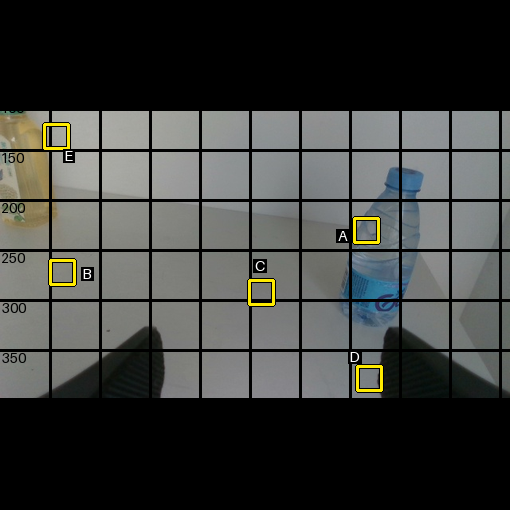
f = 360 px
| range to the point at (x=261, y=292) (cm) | 42.8 |
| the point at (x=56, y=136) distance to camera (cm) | 62.0 |
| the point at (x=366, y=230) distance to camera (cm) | 35.4 |
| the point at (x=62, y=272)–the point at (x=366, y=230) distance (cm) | 34.6 |
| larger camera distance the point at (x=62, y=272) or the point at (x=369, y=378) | point at (x=62, y=272) |
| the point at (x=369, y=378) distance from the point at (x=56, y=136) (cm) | 61.6 |
